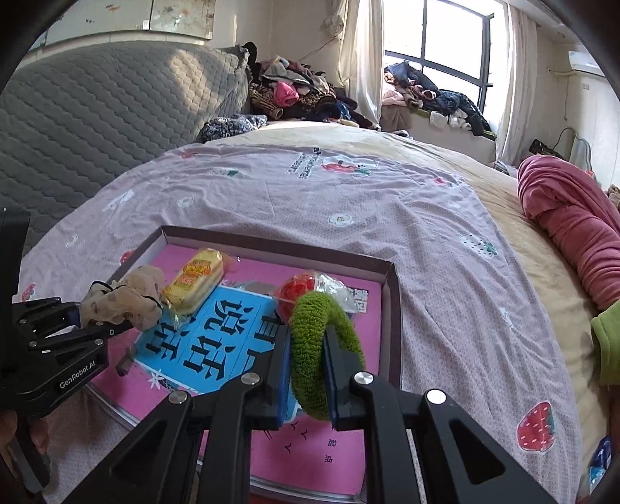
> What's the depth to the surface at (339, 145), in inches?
30.8
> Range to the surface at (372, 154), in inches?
28.1
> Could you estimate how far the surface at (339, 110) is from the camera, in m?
1.419
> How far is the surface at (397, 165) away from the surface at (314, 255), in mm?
508
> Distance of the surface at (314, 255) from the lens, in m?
0.261
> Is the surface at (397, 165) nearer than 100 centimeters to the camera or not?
Yep.
